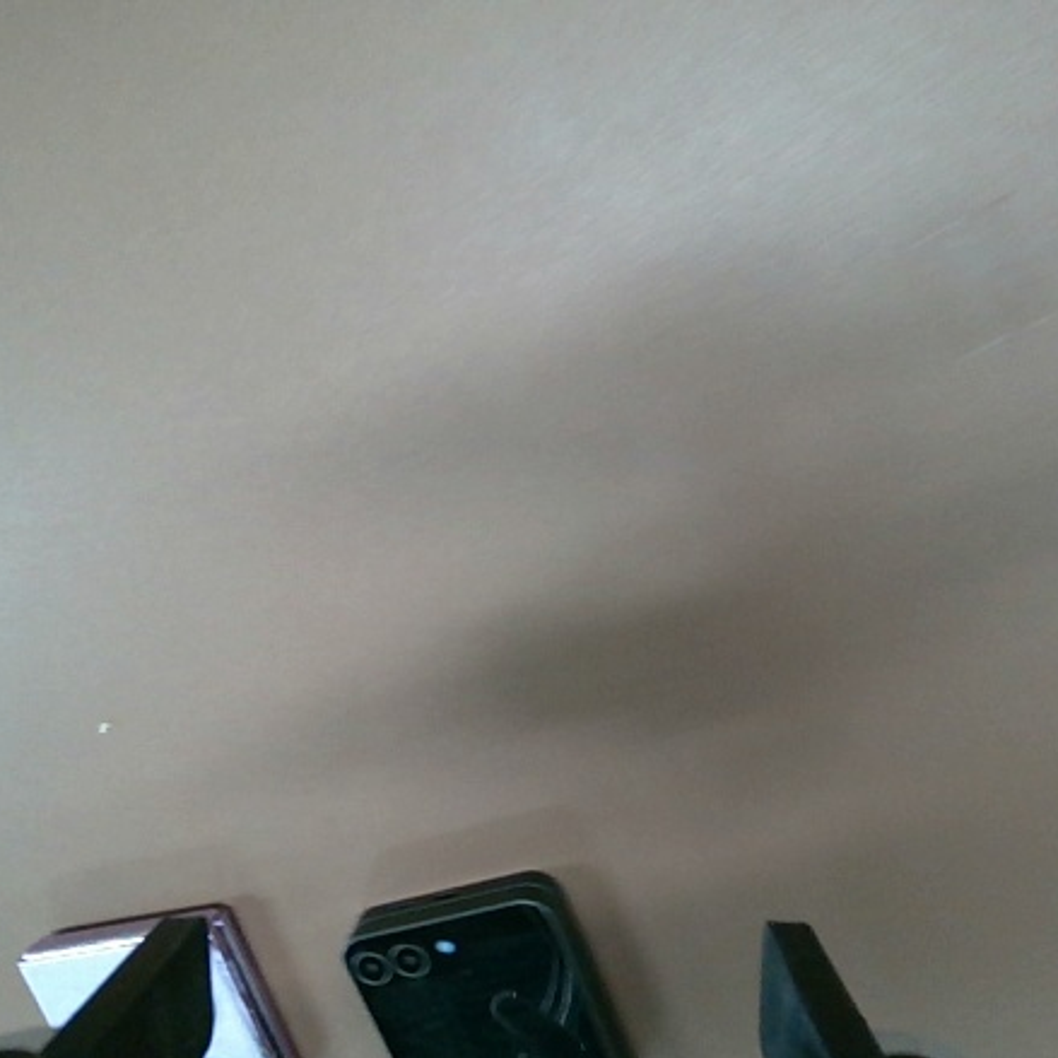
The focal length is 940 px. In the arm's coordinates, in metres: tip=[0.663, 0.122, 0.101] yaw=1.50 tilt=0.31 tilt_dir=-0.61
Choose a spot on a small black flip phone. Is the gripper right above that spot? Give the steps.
Small black flip phone: pixel (490, 1003)
Spot straight below the gripper: (572, 677)
Offset right in the image ≈ -0.024 m
Offset up in the image ≈ -0.106 m
Image right, in the arm's axes = (cos(yaw), sin(yaw)) = (cos(1.50), sin(1.50)) = (0.071, 0.997)
Image up, in the arm's axes = (-sin(yaw), cos(yaw)) = (-0.997, 0.071)
Move = offset right · image right + offset up · image up = -0.024 · (0.071, 0.997) + (-0.106) · (-0.997, 0.071) = (0.104, -0.031) m
Goal = tip + move = (0.663, 0.122) + (0.104, -0.031) = (0.767, 0.091) m
Length of the move = √(0.104² + (-0.031)²) = 0.109 m
Lined up (within 0.02 m)? 0.109 ≥ 0.02, so no
